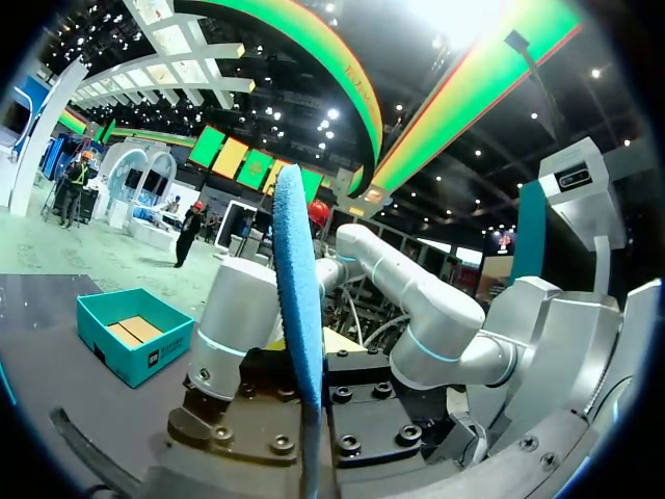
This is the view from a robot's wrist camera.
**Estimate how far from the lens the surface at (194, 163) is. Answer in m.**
It's 5.86 metres away.

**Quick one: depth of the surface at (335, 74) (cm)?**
Its depth is about 314 centimetres.

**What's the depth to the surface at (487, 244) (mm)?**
Roughly 6204 millimetres from the viewpoint.

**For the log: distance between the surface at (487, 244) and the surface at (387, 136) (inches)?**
Straight line: 200 inches.

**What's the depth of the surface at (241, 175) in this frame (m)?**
Its depth is about 6.47 metres.

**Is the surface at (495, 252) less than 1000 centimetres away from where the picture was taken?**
yes

